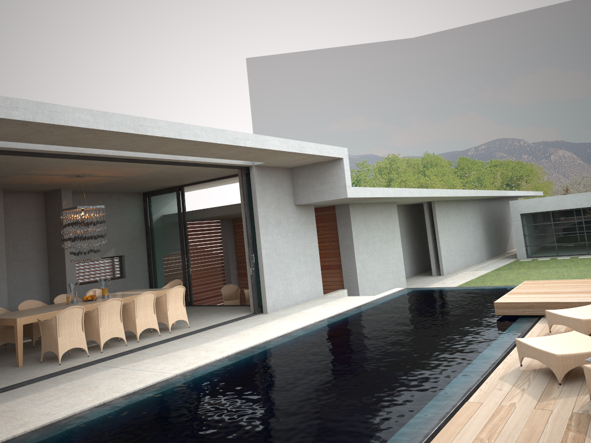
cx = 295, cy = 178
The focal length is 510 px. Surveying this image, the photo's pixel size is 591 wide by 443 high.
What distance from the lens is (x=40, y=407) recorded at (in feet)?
19.3

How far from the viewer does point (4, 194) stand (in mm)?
11603

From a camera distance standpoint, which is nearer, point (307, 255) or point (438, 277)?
point (307, 255)

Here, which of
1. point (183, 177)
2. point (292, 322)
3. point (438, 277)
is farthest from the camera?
point (438, 277)

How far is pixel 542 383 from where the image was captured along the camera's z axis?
4946 mm

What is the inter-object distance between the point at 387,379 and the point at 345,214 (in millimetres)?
9243

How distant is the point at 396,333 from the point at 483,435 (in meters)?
3.94

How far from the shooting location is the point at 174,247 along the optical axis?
550 inches

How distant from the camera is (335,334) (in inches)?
325

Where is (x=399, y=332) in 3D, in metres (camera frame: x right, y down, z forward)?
(1.61, 2.39, 7.91)

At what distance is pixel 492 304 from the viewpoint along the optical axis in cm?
947

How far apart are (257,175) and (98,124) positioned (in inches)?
206

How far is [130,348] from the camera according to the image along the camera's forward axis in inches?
343

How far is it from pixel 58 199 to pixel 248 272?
4.85 meters

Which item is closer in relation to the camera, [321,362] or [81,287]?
[321,362]

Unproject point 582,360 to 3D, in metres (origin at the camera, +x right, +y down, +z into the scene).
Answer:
(2.75, 1.74, 4.88)

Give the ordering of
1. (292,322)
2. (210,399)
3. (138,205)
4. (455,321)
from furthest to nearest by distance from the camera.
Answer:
(138,205), (292,322), (455,321), (210,399)

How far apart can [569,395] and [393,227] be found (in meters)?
12.4

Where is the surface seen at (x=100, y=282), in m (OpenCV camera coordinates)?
(-15.35, 8.17, 40.18)

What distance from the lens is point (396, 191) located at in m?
13.9

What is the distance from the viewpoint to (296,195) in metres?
12.5

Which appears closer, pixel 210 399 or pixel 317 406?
pixel 317 406

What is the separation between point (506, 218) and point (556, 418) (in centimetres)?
2772
